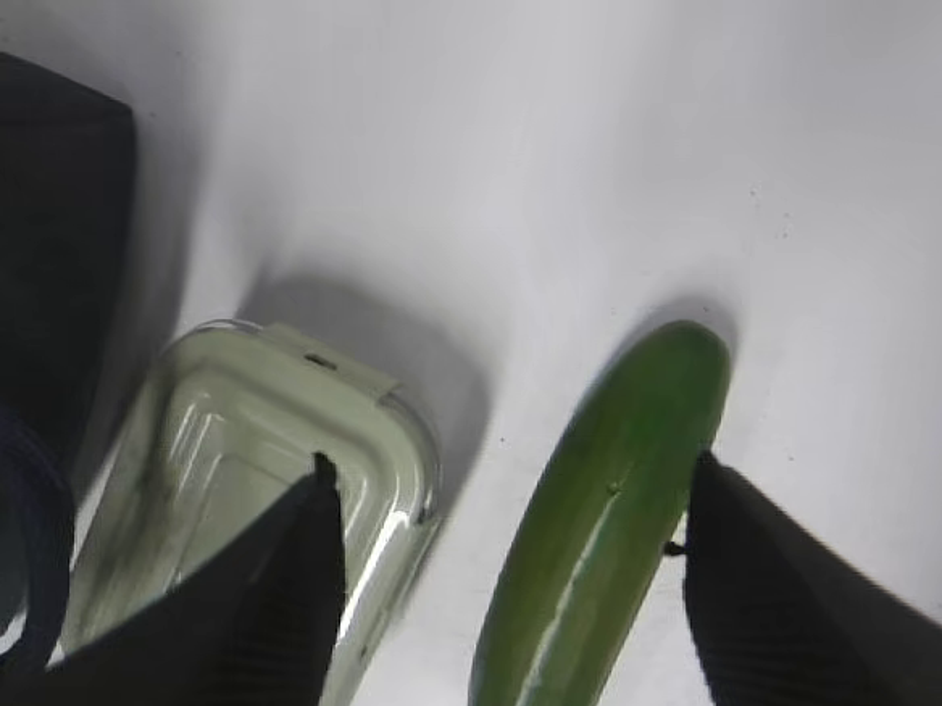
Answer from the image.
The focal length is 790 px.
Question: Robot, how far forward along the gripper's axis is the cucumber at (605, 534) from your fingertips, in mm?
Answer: 105 mm or so.

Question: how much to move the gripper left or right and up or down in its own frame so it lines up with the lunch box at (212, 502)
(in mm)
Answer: It's 96 mm left and 76 mm down.

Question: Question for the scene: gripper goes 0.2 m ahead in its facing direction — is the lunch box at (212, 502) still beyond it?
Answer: no

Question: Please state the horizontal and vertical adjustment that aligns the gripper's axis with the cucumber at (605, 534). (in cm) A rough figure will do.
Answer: Move 3 cm right and 8 cm down.

